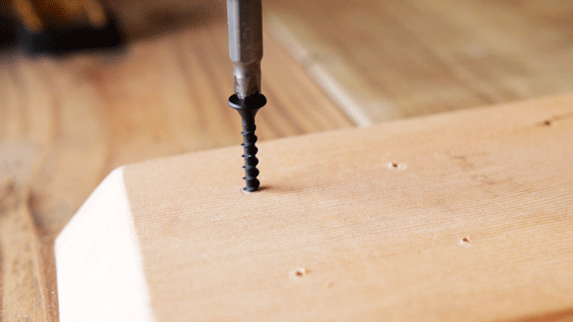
Q: How far away from the viewer does the screw thread seen at [249, 136] sit (cm)?
A: About 16.2cm
